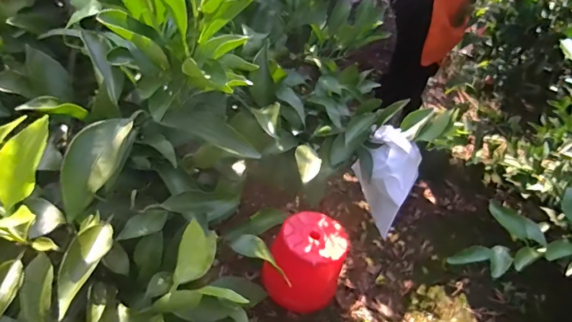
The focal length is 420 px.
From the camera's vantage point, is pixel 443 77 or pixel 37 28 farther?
pixel 443 77

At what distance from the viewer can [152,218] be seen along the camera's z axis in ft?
1.133

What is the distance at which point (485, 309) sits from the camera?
5.093 ft

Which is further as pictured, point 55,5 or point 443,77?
point 443,77

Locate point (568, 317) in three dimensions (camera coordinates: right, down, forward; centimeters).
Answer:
(100.4, 55.7, 148.0)

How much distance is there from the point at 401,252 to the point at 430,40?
0.946m

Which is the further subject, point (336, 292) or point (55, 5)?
point (336, 292)

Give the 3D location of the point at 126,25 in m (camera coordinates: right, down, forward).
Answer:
(-0.105, -0.089, 0.274)

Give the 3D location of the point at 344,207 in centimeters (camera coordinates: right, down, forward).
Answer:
(27.2, 21.8, 194.3)

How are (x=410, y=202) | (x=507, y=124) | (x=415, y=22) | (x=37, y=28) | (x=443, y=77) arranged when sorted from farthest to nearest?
1. (x=443, y=77)
2. (x=507, y=124)
3. (x=410, y=202)
4. (x=415, y=22)
5. (x=37, y=28)

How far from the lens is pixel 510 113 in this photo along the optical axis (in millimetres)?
2473

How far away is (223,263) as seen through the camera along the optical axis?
1643mm

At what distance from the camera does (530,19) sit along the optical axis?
1547 mm

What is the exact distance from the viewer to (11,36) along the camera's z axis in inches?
16.20

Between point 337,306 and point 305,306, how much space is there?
0.126 meters

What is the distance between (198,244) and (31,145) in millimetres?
143

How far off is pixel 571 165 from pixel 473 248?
0.639m

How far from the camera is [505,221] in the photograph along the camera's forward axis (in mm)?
667

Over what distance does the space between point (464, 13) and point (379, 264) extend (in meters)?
1.119

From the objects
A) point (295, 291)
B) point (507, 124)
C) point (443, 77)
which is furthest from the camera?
point (443, 77)

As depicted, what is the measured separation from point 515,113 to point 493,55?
0.586 m

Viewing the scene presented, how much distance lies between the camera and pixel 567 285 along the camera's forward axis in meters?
1.509

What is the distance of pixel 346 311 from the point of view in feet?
5.097
